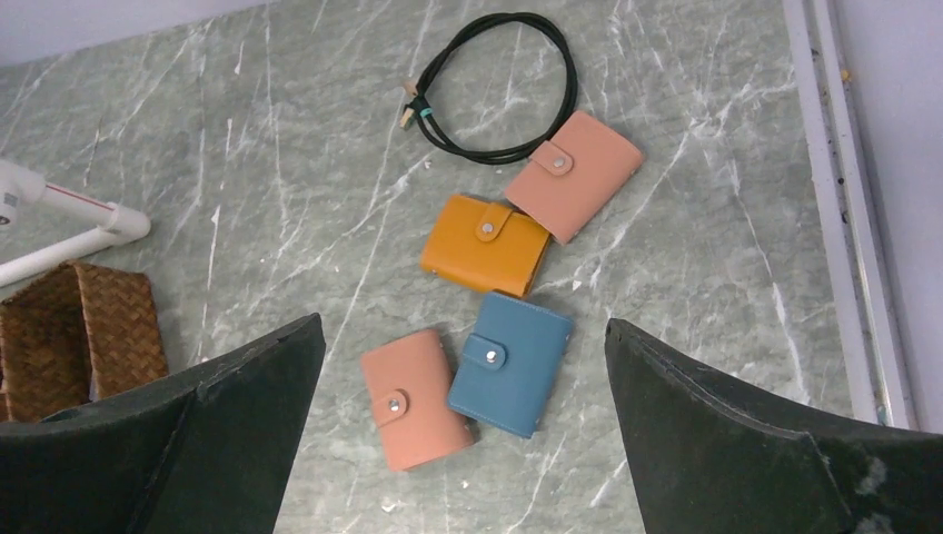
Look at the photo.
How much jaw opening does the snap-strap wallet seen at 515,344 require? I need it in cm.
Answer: ~8.0 cm.
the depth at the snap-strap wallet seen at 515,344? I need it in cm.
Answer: ~40.1 cm.
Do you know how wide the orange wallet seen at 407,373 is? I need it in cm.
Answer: ~7.0 cm.
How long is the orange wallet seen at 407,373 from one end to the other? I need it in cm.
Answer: ~10.4 cm.
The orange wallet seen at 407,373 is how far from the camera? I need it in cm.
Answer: ~41.7 cm.
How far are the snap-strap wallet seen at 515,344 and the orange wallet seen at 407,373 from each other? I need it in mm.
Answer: ~98 mm.
